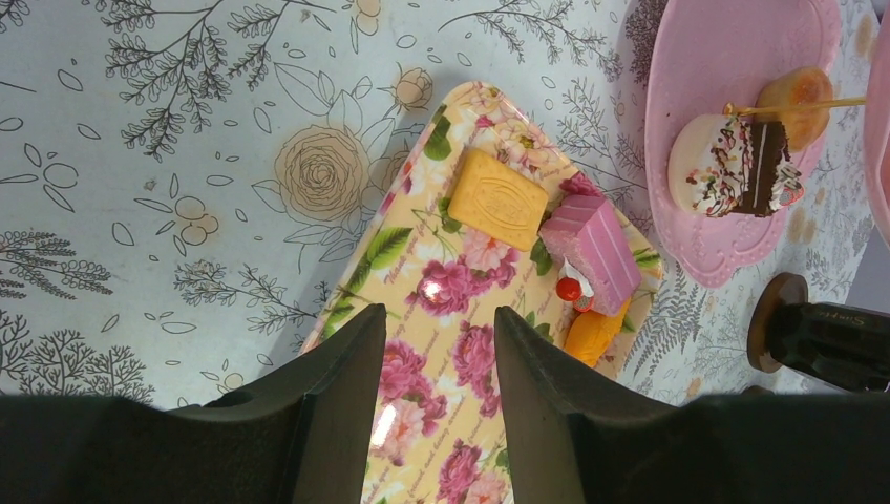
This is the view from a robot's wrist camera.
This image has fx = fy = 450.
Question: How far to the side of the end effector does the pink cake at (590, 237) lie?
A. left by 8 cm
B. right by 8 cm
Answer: B

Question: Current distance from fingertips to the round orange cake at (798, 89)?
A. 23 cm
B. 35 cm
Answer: B

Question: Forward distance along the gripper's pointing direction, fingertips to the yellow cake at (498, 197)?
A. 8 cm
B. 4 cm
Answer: A

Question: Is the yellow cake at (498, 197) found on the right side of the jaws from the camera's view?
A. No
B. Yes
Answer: B

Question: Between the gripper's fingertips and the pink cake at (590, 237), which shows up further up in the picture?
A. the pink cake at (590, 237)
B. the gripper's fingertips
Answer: A

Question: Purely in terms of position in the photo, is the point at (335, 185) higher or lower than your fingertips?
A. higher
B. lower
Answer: A

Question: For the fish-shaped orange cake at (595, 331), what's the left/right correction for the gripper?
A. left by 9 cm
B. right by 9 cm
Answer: B

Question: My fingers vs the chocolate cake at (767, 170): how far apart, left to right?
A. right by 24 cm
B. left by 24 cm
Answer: A

